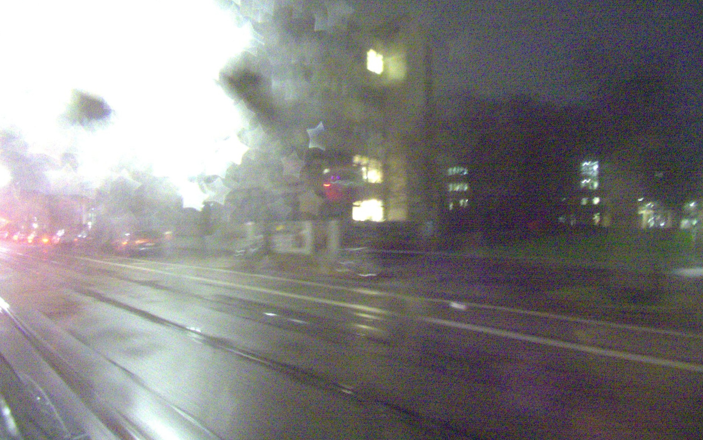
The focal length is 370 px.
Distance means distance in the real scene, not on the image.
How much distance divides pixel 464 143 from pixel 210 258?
47.3 ft

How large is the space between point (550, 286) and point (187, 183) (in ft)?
155

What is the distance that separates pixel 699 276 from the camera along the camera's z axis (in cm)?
1004

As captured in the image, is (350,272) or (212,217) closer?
(350,272)

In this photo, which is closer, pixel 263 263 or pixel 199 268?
pixel 263 263

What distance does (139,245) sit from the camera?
68.1 feet

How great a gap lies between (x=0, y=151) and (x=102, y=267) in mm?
33960

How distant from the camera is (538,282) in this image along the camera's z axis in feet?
30.6

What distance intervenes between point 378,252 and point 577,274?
26.0 ft

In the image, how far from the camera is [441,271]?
12015 mm

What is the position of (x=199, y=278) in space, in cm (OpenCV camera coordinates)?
(-470, 176, 1134)

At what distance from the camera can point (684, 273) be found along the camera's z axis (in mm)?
10098

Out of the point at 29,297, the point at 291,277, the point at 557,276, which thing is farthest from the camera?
the point at 291,277

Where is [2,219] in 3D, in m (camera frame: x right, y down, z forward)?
(-65.83, -0.14, 68.46)

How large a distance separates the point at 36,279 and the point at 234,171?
29604 millimetres

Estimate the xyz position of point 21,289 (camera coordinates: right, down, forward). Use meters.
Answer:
(-8.39, 1.71, 9.24)

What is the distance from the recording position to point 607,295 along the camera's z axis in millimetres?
7684

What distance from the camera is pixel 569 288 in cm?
804

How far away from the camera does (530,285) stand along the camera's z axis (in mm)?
9113

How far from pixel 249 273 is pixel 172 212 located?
4225cm

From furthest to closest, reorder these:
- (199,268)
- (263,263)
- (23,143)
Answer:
(23,143)
(199,268)
(263,263)

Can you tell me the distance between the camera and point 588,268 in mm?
11317

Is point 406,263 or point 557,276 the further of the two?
point 406,263
